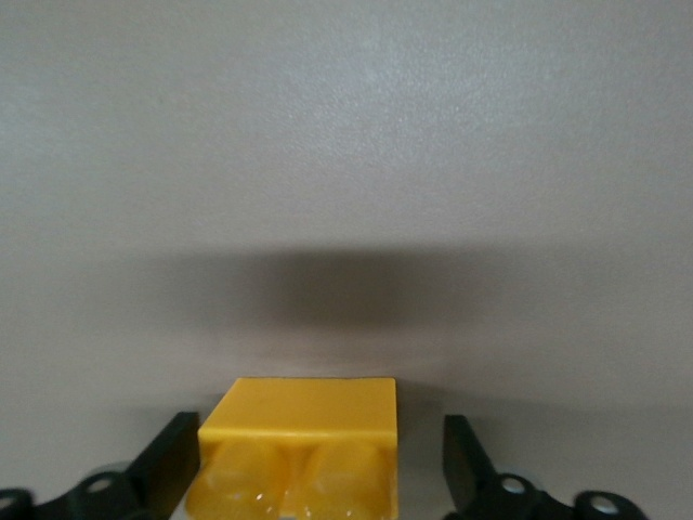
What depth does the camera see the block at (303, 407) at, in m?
0.143 metres
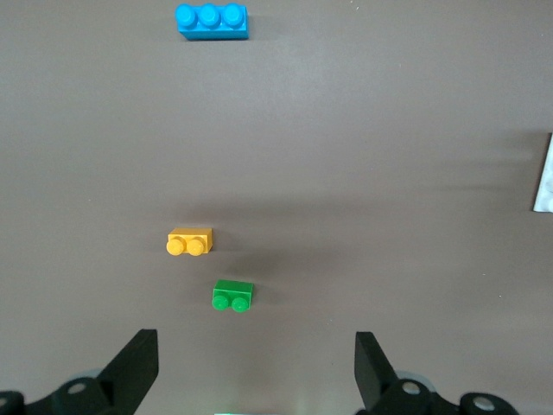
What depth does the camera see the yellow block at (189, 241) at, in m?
0.530 metres
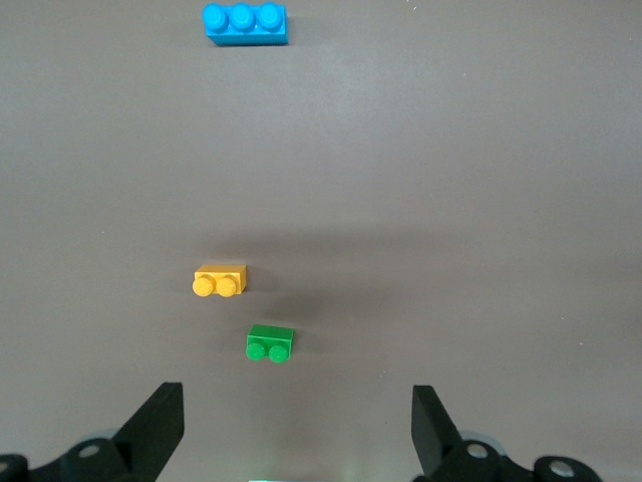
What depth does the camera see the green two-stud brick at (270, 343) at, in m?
0.543 metres
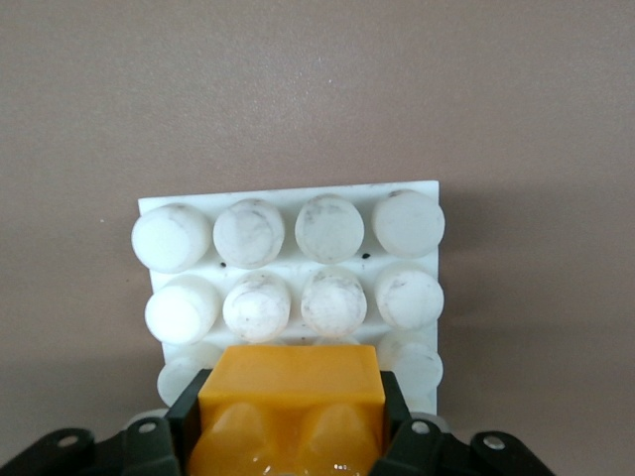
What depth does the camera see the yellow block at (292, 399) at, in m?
0.122 metres
